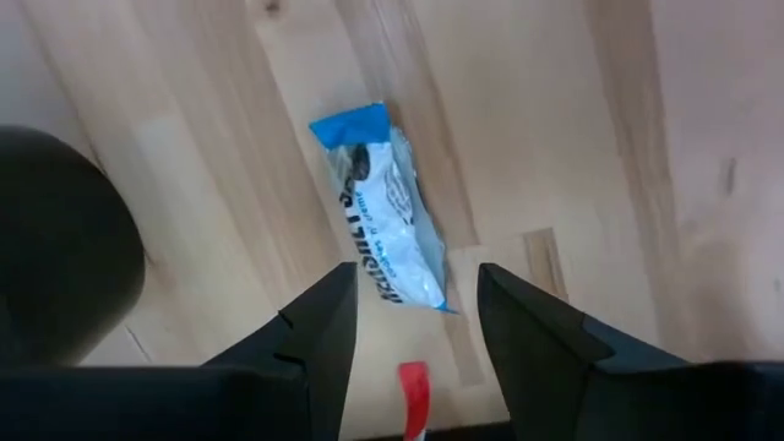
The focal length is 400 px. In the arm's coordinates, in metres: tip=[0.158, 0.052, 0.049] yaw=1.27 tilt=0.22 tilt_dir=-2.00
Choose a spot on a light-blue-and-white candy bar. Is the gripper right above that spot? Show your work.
Light-blue-and-white candy bar: pixel (386, 233)
Spot straight below the gripper: (447, 219)
Gap right in the image ≈ -0.022 m
Gap up in the image ≈ 0.000 m
Image right, in the arm's axes = (cos(yaw), sin(yaw)) = (cos(1.27), sin(1.27)) = (0.296, 0.955)
Image up, in the arm's axes = (-sin(yaw), cos(yaw)) = (-0.955, 0.296)
Move = gap right * image right + gap up * image up = -0.022 * (0.296, 0.955) + 0.000 * (-0.955, 0.296) = (-0.007, -0.021) m
Target = tip + move = (0.158, 0.052) + (-0.007, -0.021) = (0.151, 0.031) m
Distance to move = sqrt((-0.007)^2 + (-0.021)^2) = 0.022 m
Lined up (within 0.02 m)? 0.022 >= 0.02, so no
